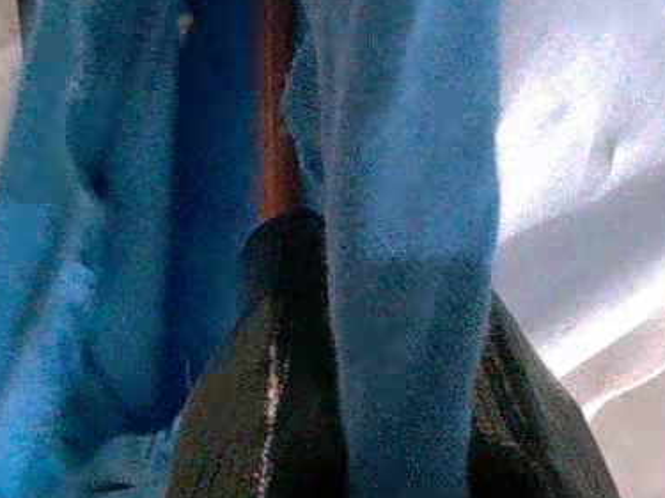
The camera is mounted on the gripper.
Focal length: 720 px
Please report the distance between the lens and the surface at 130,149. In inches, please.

5.0in

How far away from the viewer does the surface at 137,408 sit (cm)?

12.7cm

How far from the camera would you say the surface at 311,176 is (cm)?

9.7cm

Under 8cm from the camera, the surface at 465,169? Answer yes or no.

yes

